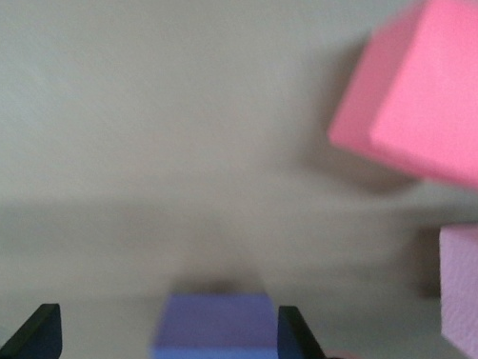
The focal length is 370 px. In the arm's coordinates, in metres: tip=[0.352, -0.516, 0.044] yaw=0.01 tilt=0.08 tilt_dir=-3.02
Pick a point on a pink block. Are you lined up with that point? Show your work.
Pink block: at (468, 245)
Spot straight below the gripper: (182, 283)
Error right in the image ≈ 0.142 m
Error up in the image ≈ 0.031 m
Image right, in the arm's axes = (cos(yaw), sin(yaw)) = (cos(0.01), sin(0.01)) = (1.000, 0.010)
Image up, in the arm's axes = (-sin(yaw), cos(yaw)) = (-0.010, 1.000)
Move = error right * image right + error up * image up = 0.142 * (1.000, 0.010) + 0.031 * (-0.010, 1.000) = (0.142, 0.032) m
Goal = tip + move = (0.352, -0.516) + (0.142, 0.032) = (0.494, -0.484) m
Length of the move = sqrt(0.142^2 + 0.032^2) = 0.146 m
Lined up (within 0.02 m)? 0.146 >= 0.02, so no
